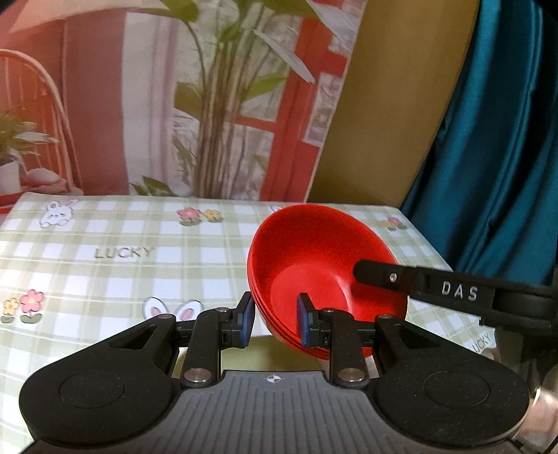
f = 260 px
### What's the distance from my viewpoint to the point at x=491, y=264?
The camera is 45.1 cm from the point at x=491, y=264.

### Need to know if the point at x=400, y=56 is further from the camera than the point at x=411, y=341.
yes

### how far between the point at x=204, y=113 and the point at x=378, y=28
About 40.0 cm, straight-line.

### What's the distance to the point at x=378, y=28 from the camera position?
Somewhere near 37.7 cm.

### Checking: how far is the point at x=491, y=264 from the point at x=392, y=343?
Close to 61.0 cm.

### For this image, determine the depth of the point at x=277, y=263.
It's about 18.8 cm away.

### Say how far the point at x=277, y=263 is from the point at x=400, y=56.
54.3 cm or so.

